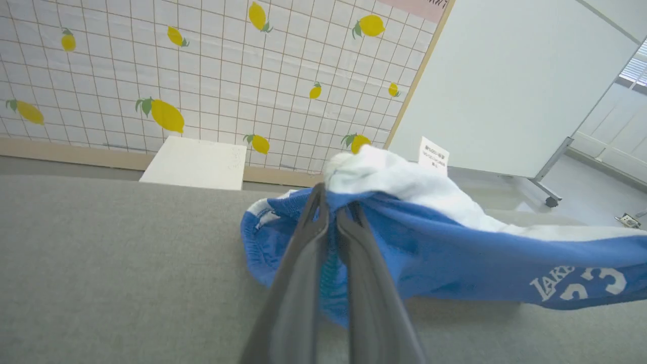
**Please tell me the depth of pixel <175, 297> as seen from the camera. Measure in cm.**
Around 17.0 centimeters

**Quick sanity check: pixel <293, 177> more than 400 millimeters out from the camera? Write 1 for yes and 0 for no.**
1

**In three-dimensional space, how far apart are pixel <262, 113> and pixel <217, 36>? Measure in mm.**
Around 216 millimeters

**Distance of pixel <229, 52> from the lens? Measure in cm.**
Around 60.1 centimeters

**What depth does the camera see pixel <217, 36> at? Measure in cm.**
Around 57.5 centimeters

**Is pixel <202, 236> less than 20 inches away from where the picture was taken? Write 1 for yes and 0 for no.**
1

